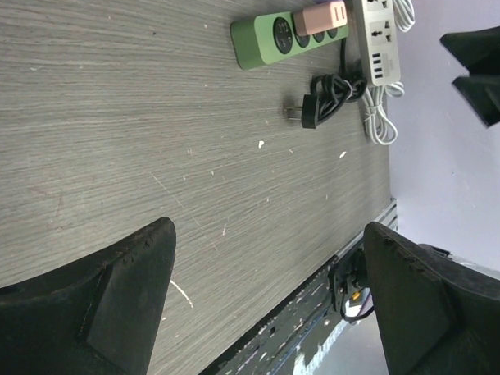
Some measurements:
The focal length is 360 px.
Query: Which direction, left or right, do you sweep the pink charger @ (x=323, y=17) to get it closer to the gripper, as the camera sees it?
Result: left
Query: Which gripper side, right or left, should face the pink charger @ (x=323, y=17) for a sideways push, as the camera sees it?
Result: right
